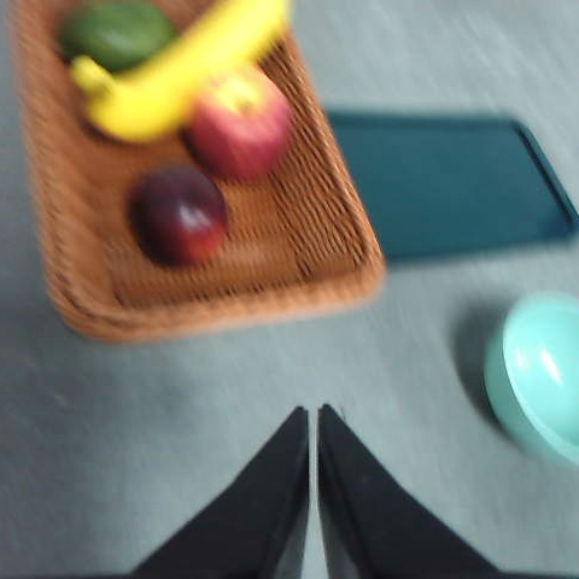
Treated as a south-up map, would the apple @ (239, 121) lie to the north of the plum @ (179, 216)?
no

Coming at the plum @ (179, 216) from the side nearest the gripper: is that from the left or right in the image?
right

Which side edge, left or right, could the plum @ (179, 216) reach with the shorter sideways trip?
left

